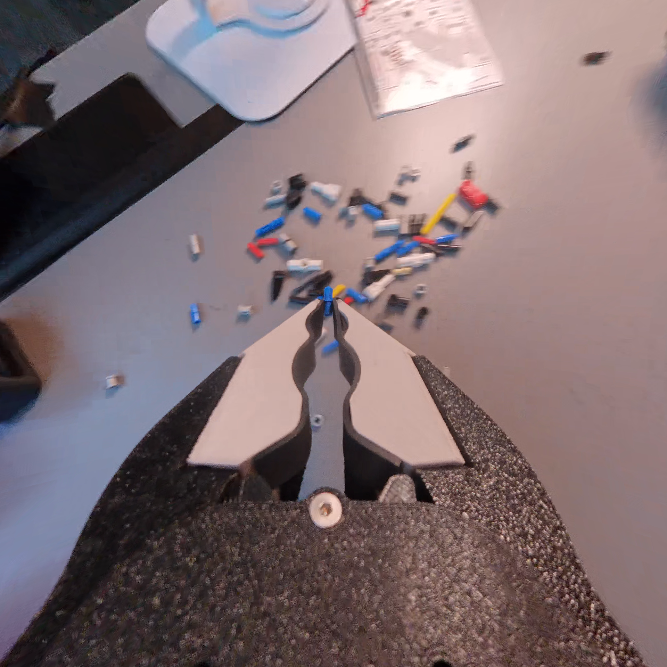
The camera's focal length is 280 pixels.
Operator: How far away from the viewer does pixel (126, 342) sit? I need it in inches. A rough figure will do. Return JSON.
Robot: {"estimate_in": 8}
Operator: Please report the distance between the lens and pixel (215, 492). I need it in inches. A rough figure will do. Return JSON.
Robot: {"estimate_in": 2}
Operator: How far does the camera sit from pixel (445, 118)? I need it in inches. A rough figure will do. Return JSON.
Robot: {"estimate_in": 9}
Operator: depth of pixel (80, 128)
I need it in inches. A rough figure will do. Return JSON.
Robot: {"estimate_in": 10}
